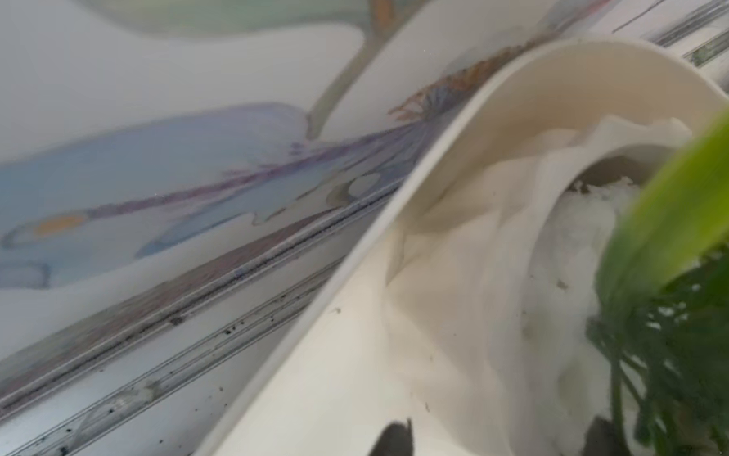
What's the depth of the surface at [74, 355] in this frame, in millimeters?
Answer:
200 mm
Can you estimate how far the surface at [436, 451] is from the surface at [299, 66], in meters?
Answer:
0.14 m
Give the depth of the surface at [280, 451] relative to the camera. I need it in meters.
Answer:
0.17 m
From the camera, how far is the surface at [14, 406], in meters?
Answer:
0.21 m
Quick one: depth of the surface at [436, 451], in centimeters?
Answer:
18 cm
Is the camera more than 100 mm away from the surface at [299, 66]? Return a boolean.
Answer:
false
